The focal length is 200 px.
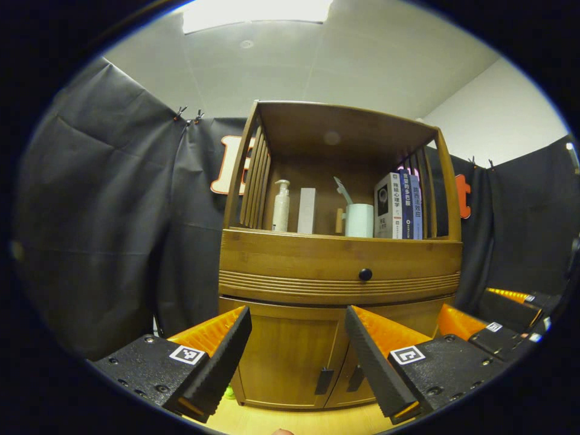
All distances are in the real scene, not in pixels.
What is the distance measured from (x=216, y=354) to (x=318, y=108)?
605 millimetres

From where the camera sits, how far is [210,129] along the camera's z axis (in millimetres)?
838

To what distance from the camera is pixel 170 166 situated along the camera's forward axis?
2.361ft

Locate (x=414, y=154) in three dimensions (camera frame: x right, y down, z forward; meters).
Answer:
(0.455, -0.267, 0.569)

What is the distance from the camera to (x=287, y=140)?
0.655 metres

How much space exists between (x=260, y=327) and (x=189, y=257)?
1.851ft

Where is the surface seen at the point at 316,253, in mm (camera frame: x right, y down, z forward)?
(45, 71, 327)

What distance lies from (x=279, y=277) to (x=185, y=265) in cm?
60.1

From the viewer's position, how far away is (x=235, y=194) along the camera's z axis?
40.7 centimetres

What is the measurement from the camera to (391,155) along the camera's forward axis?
2.072 ft

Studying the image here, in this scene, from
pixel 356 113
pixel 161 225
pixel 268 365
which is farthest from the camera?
pixel 161 225

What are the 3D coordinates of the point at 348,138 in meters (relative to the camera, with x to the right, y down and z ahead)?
(0.197, -0.308, 0.591)

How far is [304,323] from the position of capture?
0.313 meters

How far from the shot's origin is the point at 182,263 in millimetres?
721

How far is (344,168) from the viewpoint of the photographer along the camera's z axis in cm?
73.1

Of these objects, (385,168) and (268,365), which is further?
(385,168)

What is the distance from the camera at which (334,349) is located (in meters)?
0.299

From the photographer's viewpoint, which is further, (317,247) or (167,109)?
(167,109)

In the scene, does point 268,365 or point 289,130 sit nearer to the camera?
point 268,365

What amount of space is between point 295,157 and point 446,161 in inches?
22.14

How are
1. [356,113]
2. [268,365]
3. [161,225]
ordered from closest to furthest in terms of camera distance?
[268,365] < [356,113] < [161,225]

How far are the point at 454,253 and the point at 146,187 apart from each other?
0.977 m

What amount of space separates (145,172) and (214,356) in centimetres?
76.4
